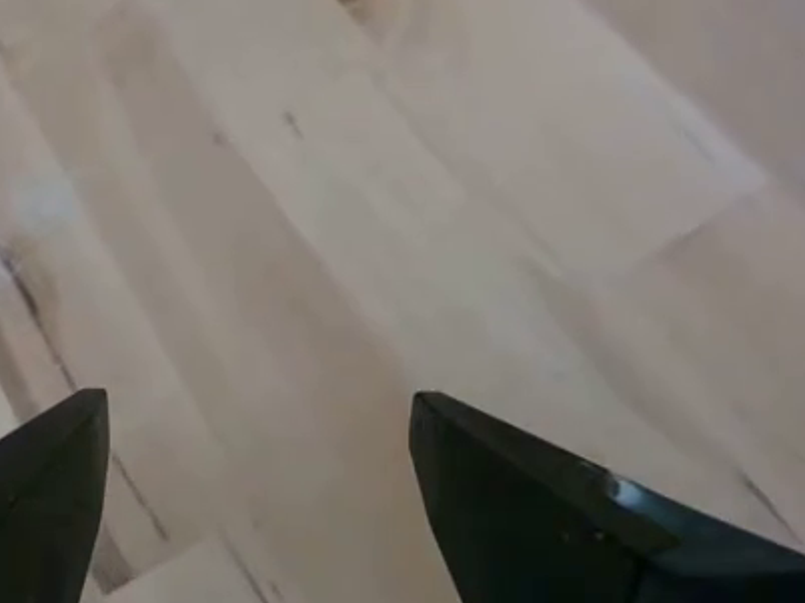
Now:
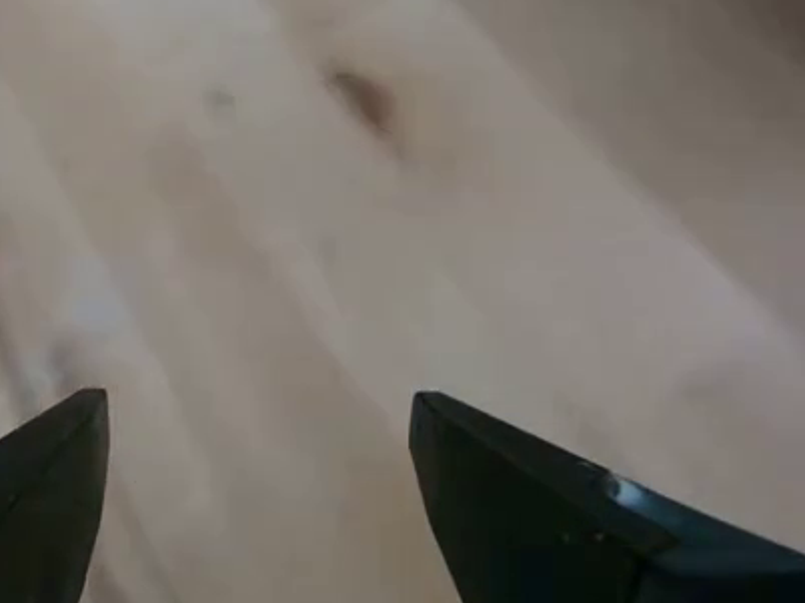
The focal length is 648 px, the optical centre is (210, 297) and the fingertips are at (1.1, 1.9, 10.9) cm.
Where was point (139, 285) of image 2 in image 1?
[93, 175]
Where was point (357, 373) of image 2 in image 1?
[331, 261]
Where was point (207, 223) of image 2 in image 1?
[164, 105]
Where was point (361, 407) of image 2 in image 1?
[338, 302]
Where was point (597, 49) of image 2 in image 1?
out of view
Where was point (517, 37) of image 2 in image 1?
out of view
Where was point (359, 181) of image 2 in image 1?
[324, 51]
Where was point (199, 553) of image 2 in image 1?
[166, 448]
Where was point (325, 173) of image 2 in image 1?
[288, 44]
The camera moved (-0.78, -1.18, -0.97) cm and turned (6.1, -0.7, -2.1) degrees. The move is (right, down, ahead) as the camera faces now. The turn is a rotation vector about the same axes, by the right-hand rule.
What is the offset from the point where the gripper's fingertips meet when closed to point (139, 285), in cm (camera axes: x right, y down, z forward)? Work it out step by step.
Same point in image 1: (93, 175)
Lens distortion: small
Corrected for the turn = (93, 175) rotated by (-6.1, 0.7, 2.1) degrees = (106, 241)
Disparity in y = 241 − 285 = -44 px
Pixels from centre = 241 − 297 = -56 px
Depth = (focal length × move down − pixels from centre × move ahead) / disparity = (648 × (-1.18) − (-56) × (-0.97)) / (-44) = (-764.64 − 54.32) / (-44) = -818.96 / (-44) = 18.6 cm
Right of the camera = (x − centre x) × depth / focal length = (139 − 210) × 18.6 / 648 = -2.0 cm
Down from the camera = (y − centre y) × depth / focal length = (285 − 297) × 18.6 / 648 = -0.3 cm
From the fingertips = (right, down, depth) − fingertips = (-2.0, -0.3, 18.6) − (1.1, 1.9, 10.9) = (-3.1, -2.2, 7.7) cm
Between the fingers? no
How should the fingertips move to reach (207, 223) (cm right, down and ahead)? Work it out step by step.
Same point in image 1: (164, 105)
Lens distortion: small
Corrected for the turn = (164, 105) rotated by (-6.1, 0.7, 2.1) degrees = (179, 177)
Disparity in y = 177 − 223 = -46 px
Pixels from centre = 177 − 297 = -120 px
Depth = (focal length × move down − pixels from centre × move ahead) / disparity = (648 × (-1.18) − (-120) × (-0.97)) / (-46) = (-764.64 − 116.4) / (-46) = -881.04 / (-46) = 19.2 cm
Right of the camera = (x − centre x) × depth / focal length = (207 − 210) × 19.2 / 648 = -0.1 cm
Down from the camera = (y − centre y) × depth / focal length = (223 − 297) × 19.2 / 648 = -2.2 cm
From the fingertips = (right, down, depth) − fingertips = (-0.1, -2.2, 19.2) − (1.1, 1.9, 10.9) = (-1.2, -4.1, 8.3) cm
Between the fingers? no
